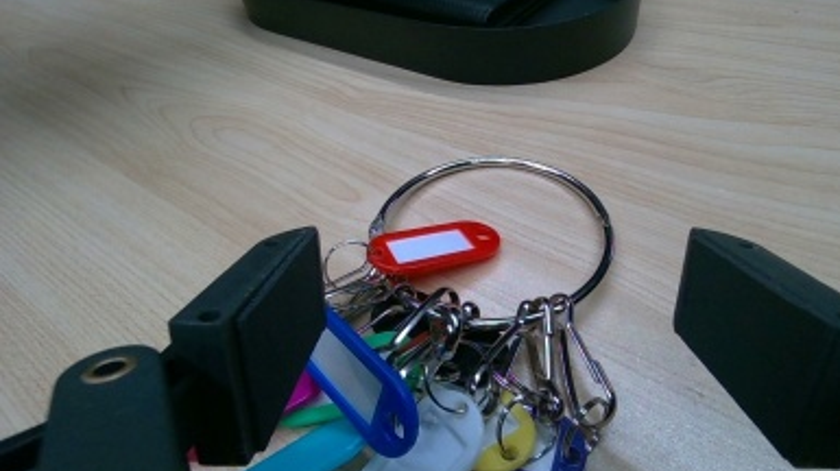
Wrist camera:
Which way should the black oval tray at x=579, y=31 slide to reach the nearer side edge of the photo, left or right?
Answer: right
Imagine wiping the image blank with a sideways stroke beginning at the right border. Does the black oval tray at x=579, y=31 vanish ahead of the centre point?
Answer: yes
